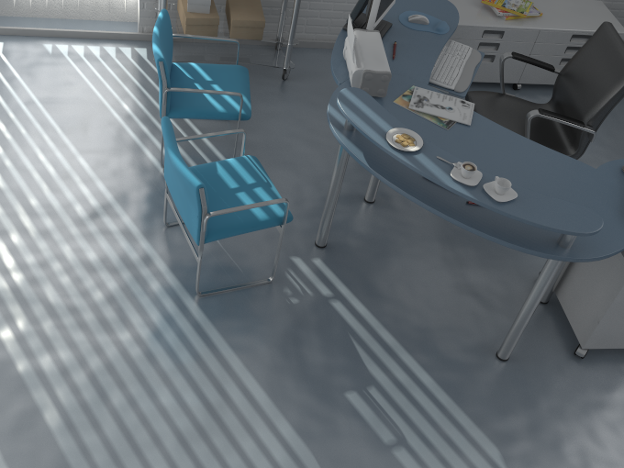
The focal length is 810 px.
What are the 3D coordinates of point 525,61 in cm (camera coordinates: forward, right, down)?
(461, 118, -96)

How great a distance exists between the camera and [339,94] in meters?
3.64

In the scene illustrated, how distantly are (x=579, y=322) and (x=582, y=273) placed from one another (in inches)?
9.3

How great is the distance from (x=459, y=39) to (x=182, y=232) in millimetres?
2325

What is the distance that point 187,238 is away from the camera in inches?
149

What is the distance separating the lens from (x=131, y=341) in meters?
3.58

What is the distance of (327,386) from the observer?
3.60m

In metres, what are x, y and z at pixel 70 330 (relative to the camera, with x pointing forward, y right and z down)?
(3.56, -1.08, 0.43)

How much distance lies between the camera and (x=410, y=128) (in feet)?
11.6

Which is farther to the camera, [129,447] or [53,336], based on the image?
[53,336]

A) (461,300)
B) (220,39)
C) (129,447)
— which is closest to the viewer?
(129,447)

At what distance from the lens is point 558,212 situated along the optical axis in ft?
10.8

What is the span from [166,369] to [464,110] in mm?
1860

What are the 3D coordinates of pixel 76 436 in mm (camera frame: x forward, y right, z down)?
(3206, -942, 810)

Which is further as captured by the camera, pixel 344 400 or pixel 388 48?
pixel 388 48

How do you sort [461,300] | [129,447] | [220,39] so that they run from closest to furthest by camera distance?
[129,447] < [461,300] < [220,39]

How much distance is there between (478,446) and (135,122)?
103 inches

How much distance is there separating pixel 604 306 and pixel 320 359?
1.30 meters

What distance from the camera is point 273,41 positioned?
503 centimetres

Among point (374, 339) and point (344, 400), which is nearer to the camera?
point (344, 400)

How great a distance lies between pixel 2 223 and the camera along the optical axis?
3.95 metres

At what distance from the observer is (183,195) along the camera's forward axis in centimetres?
357

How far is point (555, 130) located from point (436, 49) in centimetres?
86
